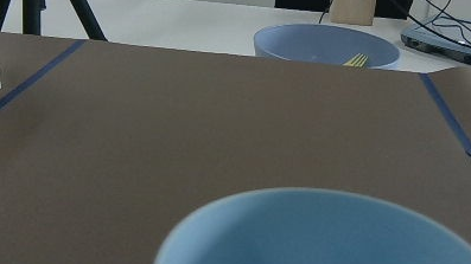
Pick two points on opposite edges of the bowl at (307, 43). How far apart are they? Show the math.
Physical size ~ 19.7 cm
Opposite edges: (254, 37), (399, 51)
Apparent size = sqrt((399 - 254)**2 + (51 - 37)**2) = 146 px
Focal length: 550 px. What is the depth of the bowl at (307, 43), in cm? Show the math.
Distance = focal length * physical size / apparent size = 550 * 19.7 / 146 = 74.2 cm
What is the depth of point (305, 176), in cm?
40.2
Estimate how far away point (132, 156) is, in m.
0.41
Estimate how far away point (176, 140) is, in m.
0.44
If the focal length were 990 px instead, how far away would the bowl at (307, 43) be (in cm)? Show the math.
Distance = focal length * physical size / apparent size = 990 * 19.7 / 146 = 133.6 cm
